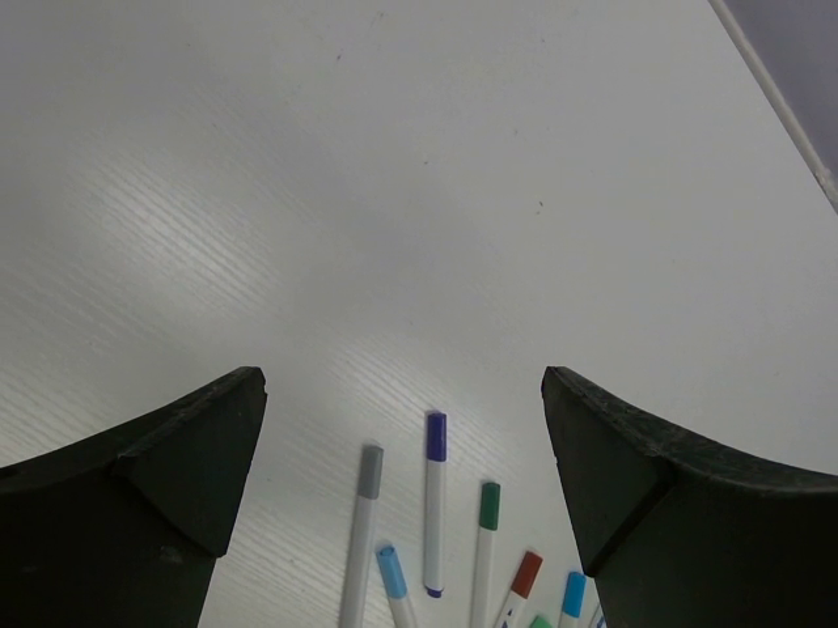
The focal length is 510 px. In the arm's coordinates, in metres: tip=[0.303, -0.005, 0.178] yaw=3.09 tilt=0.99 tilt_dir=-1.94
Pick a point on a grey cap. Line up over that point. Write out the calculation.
Grey cap: pixel (373, 454)
Spot straight below the gripper: (290, 356)
Offset right in the picture ≈ 0.051 m
Offset up in the picture ≈ -0.061 m
Picture right, in the arm's axes = (cos(yaw), sin(yaw)) = (cos(3.09), sin(3.09)) = (-0.999, 0.052)
Picture up, in the arm's axes = (-sin(yaw), cos(yaw)) = (-0.052, -0.999)
Move = offset right · picture right + offset up · picture up = 0.051 · (-0.999, 0.052) + (-0.061) · (-0.052, -0.999) = (-0.048, 0.064) m
Goal = tip + move = (0.303, -0.005) + (-0.048, 0.064) = (0.255, 0.059) m
Length of the move = √((-0.048)² + 0.064²) = 0.080 m
Lined up before moving (within 0.02 m)? 0.080 ≥ 0.02, so no
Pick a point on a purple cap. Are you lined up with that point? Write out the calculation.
Purple cap: pixel (437, 444)
Spot straight below the gripper: (290, 356)
Offset right in the picture ≈ 0.095 m
Offset up in the picture ≈ -0.059 m
Picture right, in the arm's axes = (cos(yaw), sin(yaw)) = (cos(3.09), sin(3.09)) = (-0.999, 0.052)
Picture up, in the arm's axes = (-sin(yaw), cos(yaw)) = (-0.052, -0.999)
Move = offset right · picture right + offset up · picture up = 0.095 · (-0.999, 0.052) + (-0.059) · (-0.052, -0.999) = (-0.092, 0.064) m
Goal = tip + move = (0.303, -0.005) + (-0.092, 0.064) = (0.211, 0.059) m
Length of the move = √((-0.092)² + 0.064²) = 0.112 m
Lined up (within 0.02 m)? 0.112 ≥ 0.02, so no
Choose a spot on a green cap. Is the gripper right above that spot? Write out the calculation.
Green cap: pixel (490, 497)
Spot straight below the gripper: (290, 356)
Offset right in the picture ≈ 0.137 m
Offset up in the picture ≈ -0.101 m
Picture right, in the arm's axes = (cos(yaw), sin(yaw)) = (cos(3.09), sin(3.09)) = (-0.999, 0.052)
Picture up, in the arm's axes = (-sin(yaw), cos(yaw)) = (-0.052, -0.999)
Move = offset right · picture right + offset up · picture up = 0.137 · (-0.999, 0.052) + (-0.101) · (-0.052, -0.999) = (-0.132, 0.108) m
Goal = tip + move = (0.303, -0.005) + (-0.132, 0.108) = (0.171, 0.103) m
Length of the move = √((-0.132)² + 0.108²) = 0.171 m
Lined up (within 0.02 m)? 0.171 ≥ 0.02, so no
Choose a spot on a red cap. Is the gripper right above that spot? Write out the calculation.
Red cap: pixel (530, 563)
Spot straight below the gripper: (290, 356)
Offset right in the picture ≈ 0.173 m
Offset up in the picture ≈ -0.154 m
Picture right, in the arm's axes = (cos(yaw), sin(yaw)) = (cos(3.09), sin(3.09)) = (-0.999, 0.052)
Picture up, in the arm's axes = (-sin(yaw), cos(yaw)) = (-0.052, -0.999)
Move = offset right · picture right + offset up · picture up = 0.173 · (-0.999, 0.052) + (-0.154) · (-0.052, -0.999) = (-0.165, 0.163) m
Goal = tip + move = (0.303, -0.005) + (-0.165, 0.163) = (0.138, 0.158) m
Length of the move = √((-0.165)² + 0.163²) = 0.232 m
Lined up (within 0.02 m)? 0.232 ≥ 0.02, so no
